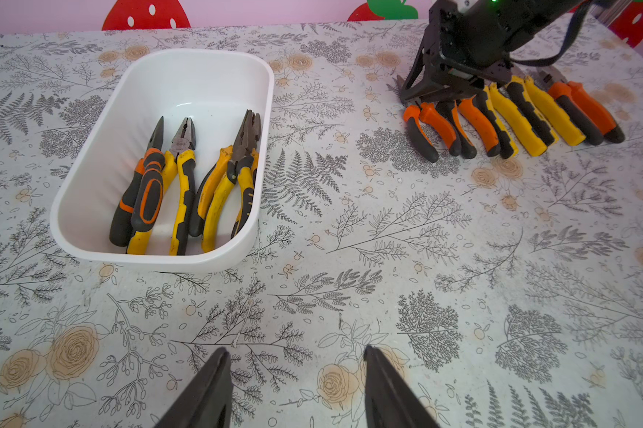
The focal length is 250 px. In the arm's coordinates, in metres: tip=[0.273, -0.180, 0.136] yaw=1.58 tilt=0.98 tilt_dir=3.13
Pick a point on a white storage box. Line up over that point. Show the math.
White storage box: pixel (205, 77)
Going straight down, the gripper lands at: (299, 360)
Error right in the picture ≈ -0.115 m
Error up in the picture ≈ 0.281 m
Picture right, in the arm's axes = (cos(yaw), sin(yaw)) = (cos(1.58), sin(1.58)) = (-0.009, 1.000)
Picture up, in the arm's axes = (-sin(yaw), cos(yaw)) = (-1.000, -0.009)
Move = error right × picture right + error up × picture up = -0.115 × (-0.009, 1.000) + 0.281 × (-1.000, -0.009) = (-0.280, -0.118) m
New position = tip + move = (0.273, -0.180) + (-0.280, -0.118) = (-0.007, -0.298) m
Distance to move = √((-0.280)² + (-0.118)²) = 0.304 m
Already lined up (within 0.02 m)? 0.304 ≥ 0.02, so no
